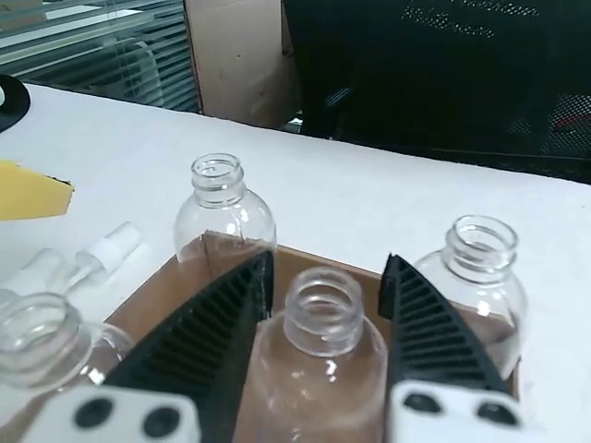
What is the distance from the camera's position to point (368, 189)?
14.74 inches

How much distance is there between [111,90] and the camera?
31.64 inches

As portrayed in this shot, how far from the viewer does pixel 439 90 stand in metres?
0.457

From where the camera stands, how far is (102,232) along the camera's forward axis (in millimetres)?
317

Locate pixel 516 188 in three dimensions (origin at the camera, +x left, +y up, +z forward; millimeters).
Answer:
(-200, 24, 373)

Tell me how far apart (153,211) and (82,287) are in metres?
0.091

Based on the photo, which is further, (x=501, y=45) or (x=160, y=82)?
(x=160, y=82)

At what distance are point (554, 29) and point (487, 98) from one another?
0.277ft

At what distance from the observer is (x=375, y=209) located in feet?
1.141

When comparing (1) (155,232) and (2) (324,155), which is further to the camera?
(2) (324,155)

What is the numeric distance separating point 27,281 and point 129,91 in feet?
2.212

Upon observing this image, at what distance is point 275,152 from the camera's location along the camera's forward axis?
439 millimetres

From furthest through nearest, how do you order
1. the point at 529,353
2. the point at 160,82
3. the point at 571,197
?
the point at 160,82 → the point at 571,197 → the point at 529,353

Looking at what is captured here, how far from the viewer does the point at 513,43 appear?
400mm

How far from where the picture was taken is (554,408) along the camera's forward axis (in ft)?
0.671

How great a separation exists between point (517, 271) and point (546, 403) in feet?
0.338

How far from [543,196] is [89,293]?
1.190 feet

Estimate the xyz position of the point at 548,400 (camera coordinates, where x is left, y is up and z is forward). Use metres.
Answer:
(-0.129, -0.092, 0.208)

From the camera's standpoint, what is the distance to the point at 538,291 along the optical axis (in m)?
0.273

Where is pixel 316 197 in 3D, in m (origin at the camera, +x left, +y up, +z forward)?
(-0.022, 0.015, 0.364)

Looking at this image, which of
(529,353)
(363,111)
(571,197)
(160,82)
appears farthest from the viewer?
(160,82)

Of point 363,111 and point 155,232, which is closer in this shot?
point 155,232

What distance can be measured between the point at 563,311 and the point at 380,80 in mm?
312
